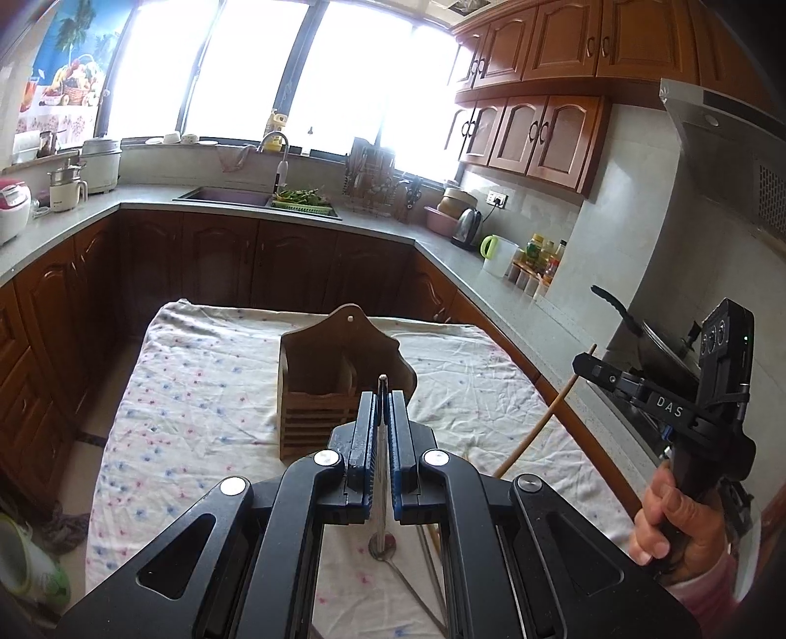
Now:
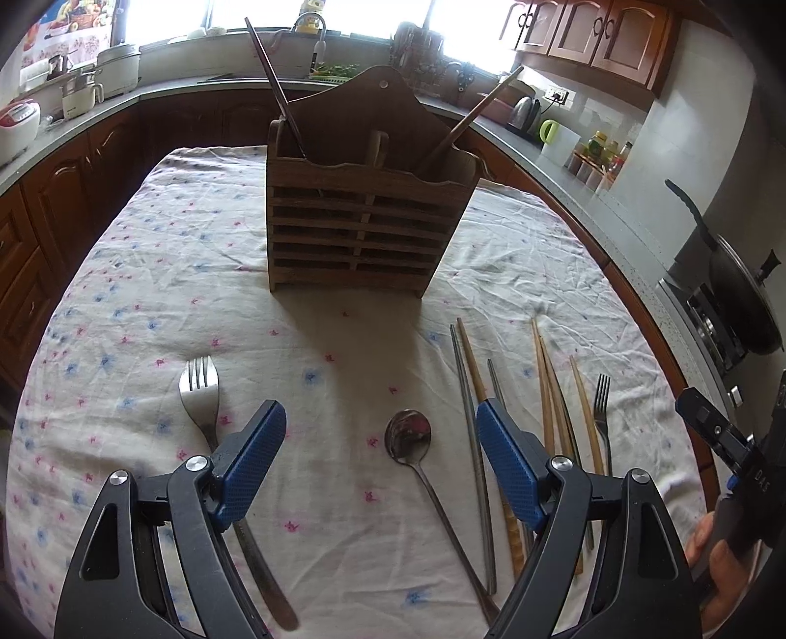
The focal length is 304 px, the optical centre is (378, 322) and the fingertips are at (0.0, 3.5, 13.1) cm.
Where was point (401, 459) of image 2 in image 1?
[379, 558]
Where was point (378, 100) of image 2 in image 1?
[347, 329]
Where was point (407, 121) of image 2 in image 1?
[366, 343]
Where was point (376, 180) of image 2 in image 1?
[350, 401]
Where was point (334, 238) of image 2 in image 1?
[323, 431]
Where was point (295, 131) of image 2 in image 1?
[291, 360]
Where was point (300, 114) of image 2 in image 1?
[293, 344]
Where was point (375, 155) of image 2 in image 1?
[348, 386]
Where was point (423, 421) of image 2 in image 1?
[390, 537]
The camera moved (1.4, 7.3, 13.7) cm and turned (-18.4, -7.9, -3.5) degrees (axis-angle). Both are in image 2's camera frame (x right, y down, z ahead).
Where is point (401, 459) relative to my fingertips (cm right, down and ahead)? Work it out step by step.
Same point in image 1: (379, 558)
Lens distortion: too large to triangulate
Depth by eye ≈ 17.8 cm
Right of the camera ≈ 1.5 cm
Down from the camera ≈ 8.6 cm
From the fingertips = (right, down, depth) − fingertips = (1.5, 8.6, 17.8) − (0.0, 3.5, 13.1) = (1.5, 5.1, 4.7) cm
Between the fingers? no
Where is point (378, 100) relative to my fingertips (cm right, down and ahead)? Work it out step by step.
Same point in image 1: (347, 329)
Lens distortion: too large to triangulate
Depth by eye ≈ 18.8 cm
Right of the camera ≈ 0.1 cm
Down from the camera ≈ -17.1 cm
From the fingertips = (right, down, depth) − fingertips = (0.1, -17.1, 18.8) − (0.0, 3.5, 13.1) = (0.1, -20.6, 5.7) cm
Between the fingers? no
